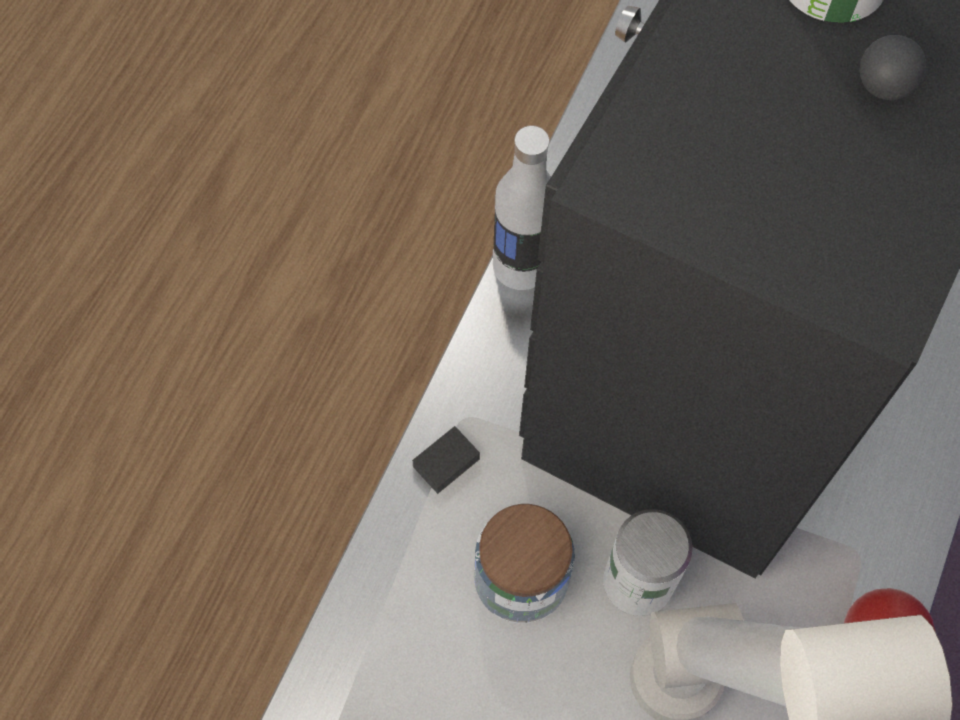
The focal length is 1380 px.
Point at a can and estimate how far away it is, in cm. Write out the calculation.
Position in the image: (647, 562)
Edges: (613, 545), (680, 579)
Size in pixels = √((680 − 613)² + (579 − 545)²) = 75 px
Real size ≈ 6.3 cm
Distance = focal length × real size ÷ size in pixels = 1380 × 6.3 ÷ 75 = 115.9 cm
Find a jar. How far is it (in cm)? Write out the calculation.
Position in the image: (523, 563)
Edges: (475, 561), (573, 566)
Size in pixels = √((573 − 475)² + (566 − 561)²) = 98 px
Real size ≈ 8.5 cm
Distance = focal length × real size ÷ size in pixels = 1380 × 8.5 ÷ 98 = 119.7 cm
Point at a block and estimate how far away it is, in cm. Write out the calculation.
Position in the image: (446, 459)
Edges: (423, 478), (468, 441)
Size in pixels = √((468 − 423)² + (478 − 441)²) = 58 px
Real size ≈ 5.6 cm
Distance = focal length × real size ÷ size in pixels = 1380 × 5.6 ÷ 58 = 133.2 cm
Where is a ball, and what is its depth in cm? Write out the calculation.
Position in the image: (893, 67)
Edges: (860, 67), (925, 67)
Size in pixels = 925 − 860 = 65 px
Real size ≈ 4.1 cm
Distance = focal length × real size ÷ size in pixels = 1380 × 4.1 ÷ 65 = 87.0 cm
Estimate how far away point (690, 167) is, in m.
0.910
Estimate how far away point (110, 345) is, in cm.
226.4
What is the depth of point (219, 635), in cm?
206.8
